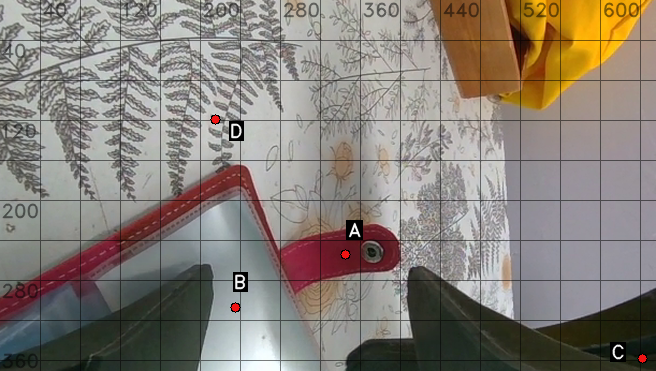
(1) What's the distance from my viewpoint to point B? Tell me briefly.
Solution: Approximately 15.7 cm.
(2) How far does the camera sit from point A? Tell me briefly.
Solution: Estimated at 19.2 cm.
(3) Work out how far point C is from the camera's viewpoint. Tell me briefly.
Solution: About 14.4 cm from the camera.
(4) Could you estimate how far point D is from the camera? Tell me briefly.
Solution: Maybe 16.6 cm.
